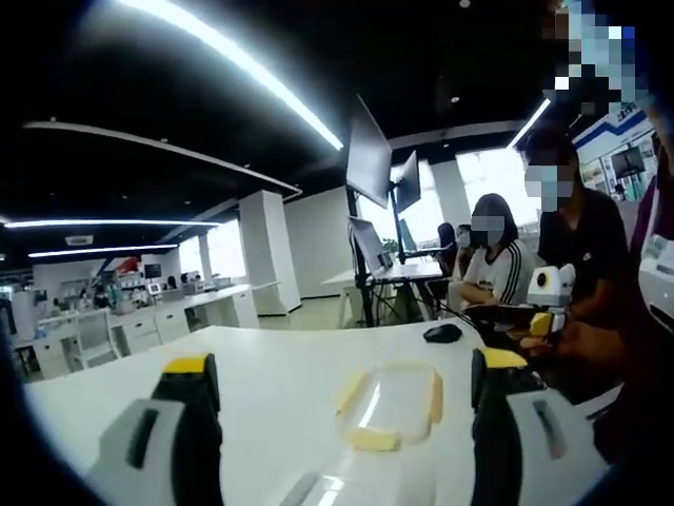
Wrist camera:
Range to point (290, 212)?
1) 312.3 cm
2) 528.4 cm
2
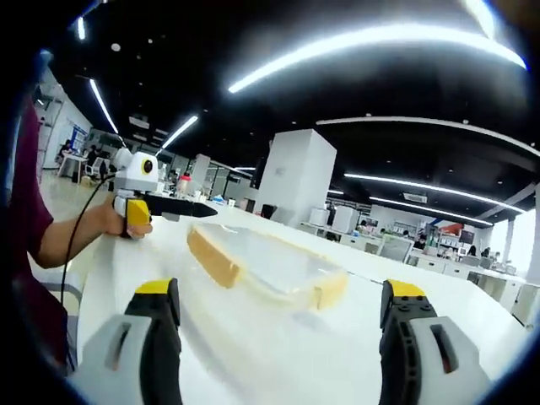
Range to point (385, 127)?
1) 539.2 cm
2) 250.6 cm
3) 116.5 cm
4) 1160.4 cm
2
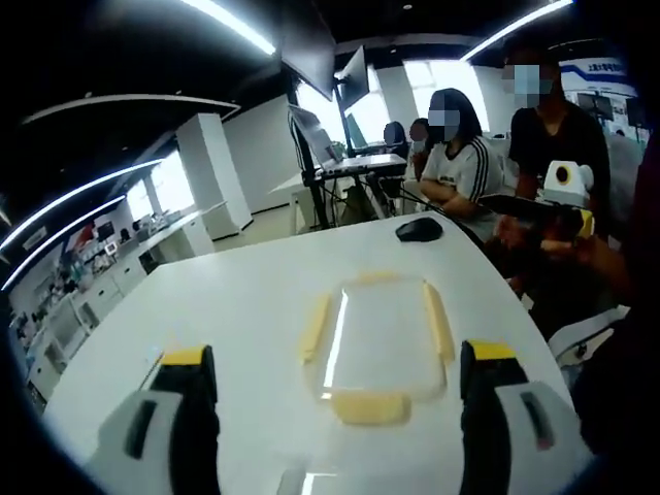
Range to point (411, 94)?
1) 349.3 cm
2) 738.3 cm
1
